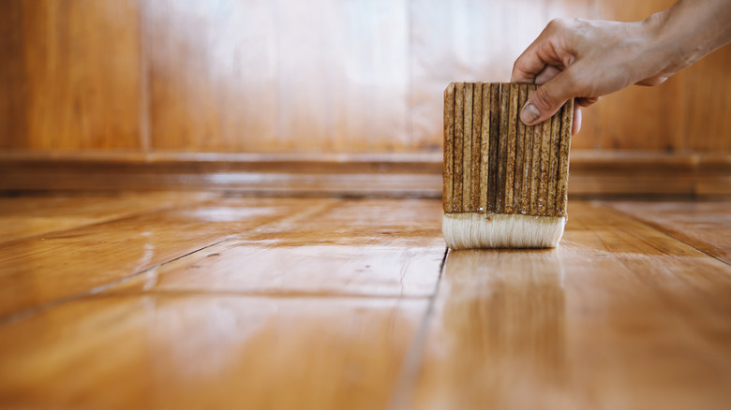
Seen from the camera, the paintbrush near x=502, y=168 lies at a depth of 520 mm.
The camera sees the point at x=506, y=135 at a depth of 516 mm.
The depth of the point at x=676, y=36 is 475 mm.
